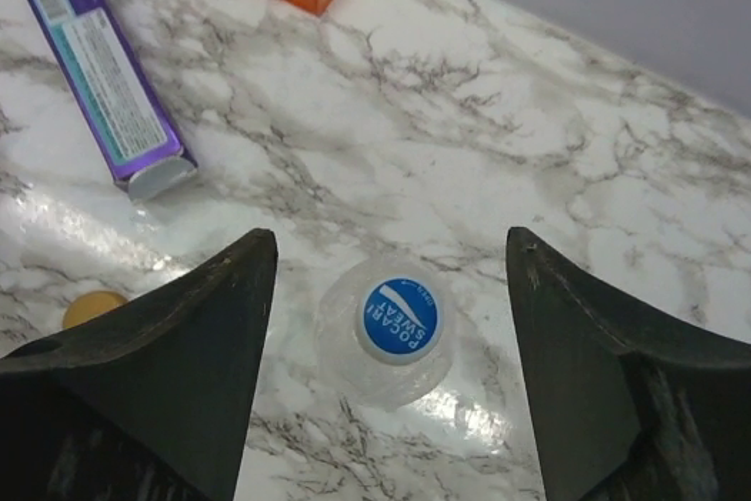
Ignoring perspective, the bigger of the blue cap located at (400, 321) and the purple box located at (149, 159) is the purple box.
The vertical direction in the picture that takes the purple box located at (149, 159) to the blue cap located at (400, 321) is down.
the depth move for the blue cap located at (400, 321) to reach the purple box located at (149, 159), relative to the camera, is farther
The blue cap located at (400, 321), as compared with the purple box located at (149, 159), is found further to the right in the image.
